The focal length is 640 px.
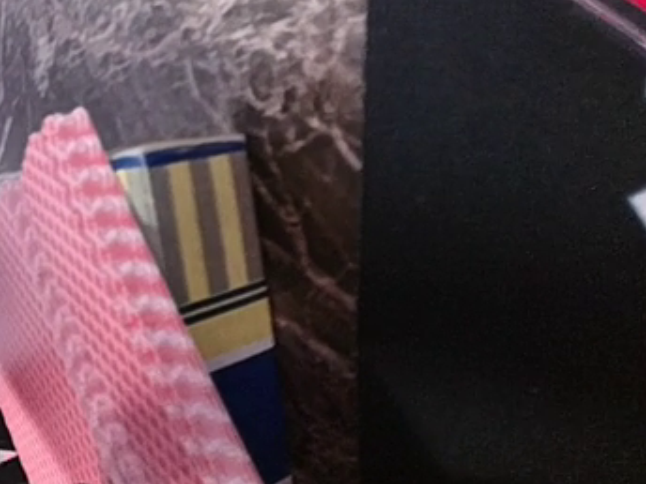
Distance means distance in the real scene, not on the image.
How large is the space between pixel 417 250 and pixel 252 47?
1.56 inches

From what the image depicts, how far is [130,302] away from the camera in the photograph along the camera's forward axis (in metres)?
0.080

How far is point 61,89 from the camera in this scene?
0.460ft

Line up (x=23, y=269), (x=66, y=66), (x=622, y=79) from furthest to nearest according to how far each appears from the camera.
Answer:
(x=66, y=66), (x=23, y=269), (x=622, y=79)

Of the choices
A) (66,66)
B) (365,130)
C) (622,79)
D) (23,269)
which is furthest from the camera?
(66,66)

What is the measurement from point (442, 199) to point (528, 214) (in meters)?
0.011

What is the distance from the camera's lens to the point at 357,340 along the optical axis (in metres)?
0.087

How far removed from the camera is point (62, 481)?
12.3 centimetres

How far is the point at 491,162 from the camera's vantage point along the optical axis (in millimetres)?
67

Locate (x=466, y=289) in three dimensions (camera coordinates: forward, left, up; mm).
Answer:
(73, -17, -6)

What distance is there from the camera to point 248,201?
0.321 ft

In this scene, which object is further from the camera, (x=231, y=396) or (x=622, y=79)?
(x=231, y=396)

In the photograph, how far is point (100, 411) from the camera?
3.61 inches

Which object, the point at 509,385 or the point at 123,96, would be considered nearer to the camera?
the point at 509,385

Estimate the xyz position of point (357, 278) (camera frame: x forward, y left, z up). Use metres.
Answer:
(0.088, -0.005, -0.005)

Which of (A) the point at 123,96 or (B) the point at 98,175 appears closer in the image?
(B) the point at 98,175

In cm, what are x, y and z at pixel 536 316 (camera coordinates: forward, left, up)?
(6.7, -2.3, -0.8)

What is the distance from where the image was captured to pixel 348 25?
0.258 feet

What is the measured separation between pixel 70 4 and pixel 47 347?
2.98 inches

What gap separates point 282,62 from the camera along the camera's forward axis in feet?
0.290

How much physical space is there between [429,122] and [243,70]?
36mm

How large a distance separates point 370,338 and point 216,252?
2.6 centimetres

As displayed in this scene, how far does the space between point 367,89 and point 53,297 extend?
6.4cm
